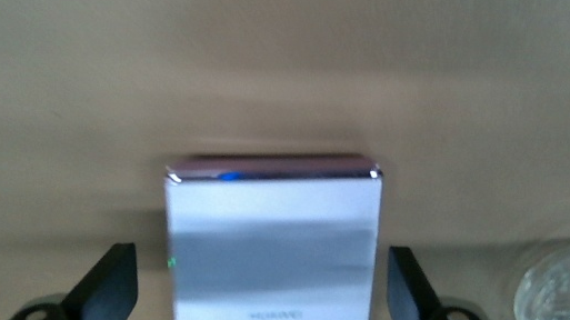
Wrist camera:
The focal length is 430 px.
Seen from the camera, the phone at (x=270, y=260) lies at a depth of 0.158 m.
